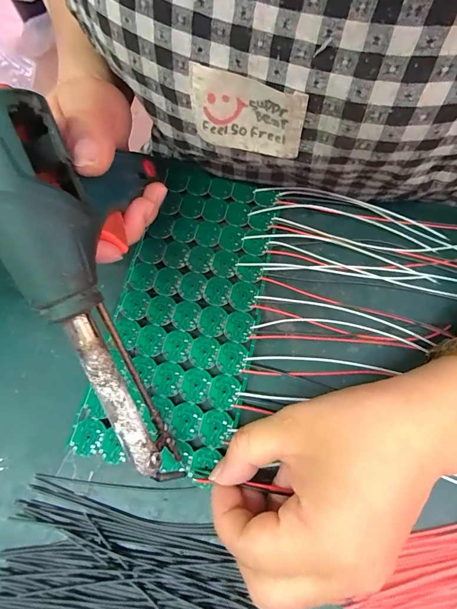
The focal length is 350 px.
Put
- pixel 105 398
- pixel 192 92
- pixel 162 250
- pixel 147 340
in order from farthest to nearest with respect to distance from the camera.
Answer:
pixel 162 250, pixel 147 340, pixel 192 92, pixel 105 398

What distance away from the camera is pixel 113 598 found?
7.02 inches

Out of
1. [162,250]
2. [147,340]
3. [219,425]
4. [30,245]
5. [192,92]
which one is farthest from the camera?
[162,250]

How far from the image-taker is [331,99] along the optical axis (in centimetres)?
15.1

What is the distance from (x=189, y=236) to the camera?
0.842ft

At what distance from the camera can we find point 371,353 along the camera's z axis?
22.9 centimetres

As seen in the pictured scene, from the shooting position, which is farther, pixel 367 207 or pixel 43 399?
pixel 367 207

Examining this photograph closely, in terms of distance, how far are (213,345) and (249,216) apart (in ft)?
0.339

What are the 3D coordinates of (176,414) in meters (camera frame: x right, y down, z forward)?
(-0.031, 0.066, 0.209)

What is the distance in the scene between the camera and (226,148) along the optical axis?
0.202m

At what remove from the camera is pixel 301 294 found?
0.242m

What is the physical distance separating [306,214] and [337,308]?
0.261 ft

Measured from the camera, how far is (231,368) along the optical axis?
0.716ft

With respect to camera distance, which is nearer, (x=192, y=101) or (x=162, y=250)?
(x=192, y=101)

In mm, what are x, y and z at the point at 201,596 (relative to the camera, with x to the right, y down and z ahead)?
(-14, 152, 180)

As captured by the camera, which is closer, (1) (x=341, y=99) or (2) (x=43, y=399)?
(1) (x=341, y=99)

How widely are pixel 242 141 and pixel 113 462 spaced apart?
195 millimetres

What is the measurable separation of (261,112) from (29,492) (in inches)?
9.69

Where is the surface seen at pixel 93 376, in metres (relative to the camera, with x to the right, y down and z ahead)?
(-0.058, 0.031, 0.150)

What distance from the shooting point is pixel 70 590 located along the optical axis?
0.180 meters

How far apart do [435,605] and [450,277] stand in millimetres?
191

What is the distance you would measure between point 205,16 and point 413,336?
21.1 centimetres

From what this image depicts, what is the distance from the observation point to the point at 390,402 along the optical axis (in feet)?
0.499
